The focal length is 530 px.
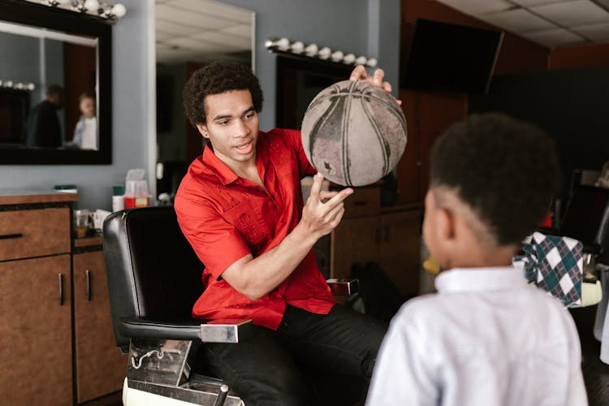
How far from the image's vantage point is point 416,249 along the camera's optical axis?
4457mm

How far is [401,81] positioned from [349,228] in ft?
6.18

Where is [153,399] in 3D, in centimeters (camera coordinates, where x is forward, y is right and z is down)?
(147, -42, 54)

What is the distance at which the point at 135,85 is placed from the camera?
9.81 ft

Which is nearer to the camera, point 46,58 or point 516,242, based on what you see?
point 516,242

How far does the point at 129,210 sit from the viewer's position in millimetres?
1628

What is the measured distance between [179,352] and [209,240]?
1.01 ft

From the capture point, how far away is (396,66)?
188 inches

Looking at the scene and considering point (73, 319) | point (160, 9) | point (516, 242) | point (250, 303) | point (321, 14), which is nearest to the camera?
point (516, 242)

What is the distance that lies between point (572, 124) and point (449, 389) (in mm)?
6336

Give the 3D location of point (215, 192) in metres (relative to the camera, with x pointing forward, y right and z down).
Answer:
(1.57, -0.26, -0.03)

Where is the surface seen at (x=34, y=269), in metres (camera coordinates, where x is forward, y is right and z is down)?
(2.22, -1.12, 0.28)

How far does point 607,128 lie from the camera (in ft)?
20.0

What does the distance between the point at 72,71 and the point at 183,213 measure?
1.63m

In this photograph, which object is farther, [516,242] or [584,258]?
[584,258]

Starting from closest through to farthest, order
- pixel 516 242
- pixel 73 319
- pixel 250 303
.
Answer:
pixel 516 242
pixel 250 303
pixel 73 319

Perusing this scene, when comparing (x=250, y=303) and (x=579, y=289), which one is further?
(x=579, y=289)

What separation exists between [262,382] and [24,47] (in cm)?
212

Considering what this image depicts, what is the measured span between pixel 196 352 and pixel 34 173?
1.66m

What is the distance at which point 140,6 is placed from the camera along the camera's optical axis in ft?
9.71

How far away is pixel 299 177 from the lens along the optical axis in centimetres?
178

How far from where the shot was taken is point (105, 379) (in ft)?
8.09

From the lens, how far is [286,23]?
383 centimetres
